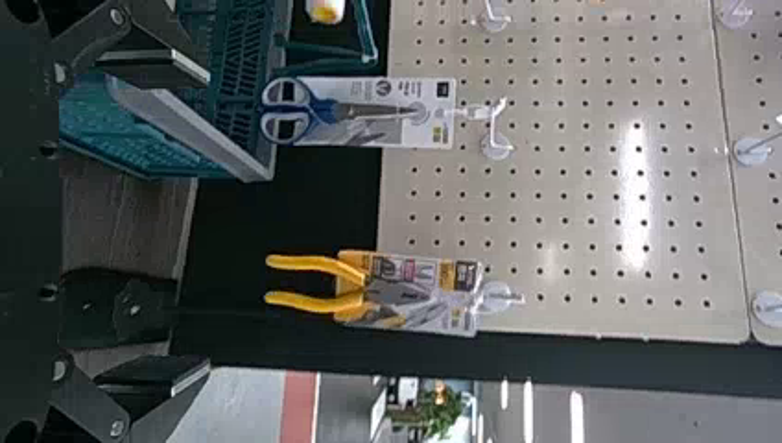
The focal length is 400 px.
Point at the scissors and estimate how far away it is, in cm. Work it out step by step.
Position in the image: (294, 111)
Endpoints: (260, 110), (417, 110)
Size in the image = 417 - 260 = 157 px
Physical size: about 16.6 cm
Distance from the camera = focal length * physical size / size in the image = 400 * 16.6 / 157 = 42.3 cm
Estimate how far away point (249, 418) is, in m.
1.471
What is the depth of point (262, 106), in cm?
42.4
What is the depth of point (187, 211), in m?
0.533
